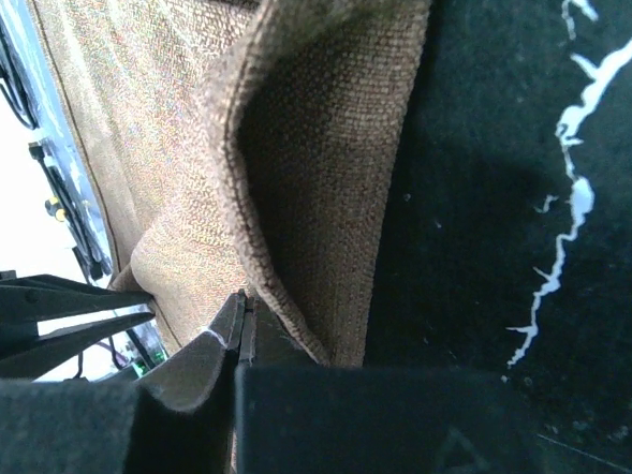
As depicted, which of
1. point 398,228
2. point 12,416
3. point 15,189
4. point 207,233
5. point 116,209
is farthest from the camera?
point 15,189

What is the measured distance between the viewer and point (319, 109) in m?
0.070

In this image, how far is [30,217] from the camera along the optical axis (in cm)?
63.7

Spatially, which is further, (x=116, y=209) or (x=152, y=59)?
(x=116, y=209)

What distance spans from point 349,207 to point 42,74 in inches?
13.44

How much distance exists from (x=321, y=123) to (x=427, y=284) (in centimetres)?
3.6

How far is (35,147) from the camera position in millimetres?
532

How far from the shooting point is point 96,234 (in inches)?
17.86

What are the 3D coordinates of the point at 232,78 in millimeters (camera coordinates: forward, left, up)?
(61, 11, 21)

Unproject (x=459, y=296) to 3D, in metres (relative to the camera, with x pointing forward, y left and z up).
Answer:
(0.082, -0.024, -0.010)

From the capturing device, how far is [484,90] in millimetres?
63

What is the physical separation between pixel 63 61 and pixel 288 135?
0.217 m

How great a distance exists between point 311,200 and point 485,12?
3.7cm

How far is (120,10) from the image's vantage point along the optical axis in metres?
0.149

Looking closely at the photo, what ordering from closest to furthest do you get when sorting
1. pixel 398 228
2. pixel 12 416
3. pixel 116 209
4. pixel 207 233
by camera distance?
pixel 12 416 → pixel 398 228 → pixel 207 233 → pixel 116 209

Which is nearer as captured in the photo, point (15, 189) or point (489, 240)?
point (489, 240)

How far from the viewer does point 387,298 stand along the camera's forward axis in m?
0.099

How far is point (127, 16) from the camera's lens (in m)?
0.147

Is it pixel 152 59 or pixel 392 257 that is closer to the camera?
pixel 392 257

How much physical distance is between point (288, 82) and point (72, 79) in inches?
8.49

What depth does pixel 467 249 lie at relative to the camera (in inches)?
3.01

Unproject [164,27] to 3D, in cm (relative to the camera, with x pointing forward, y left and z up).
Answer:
(13.1, 4.4, 6.0)
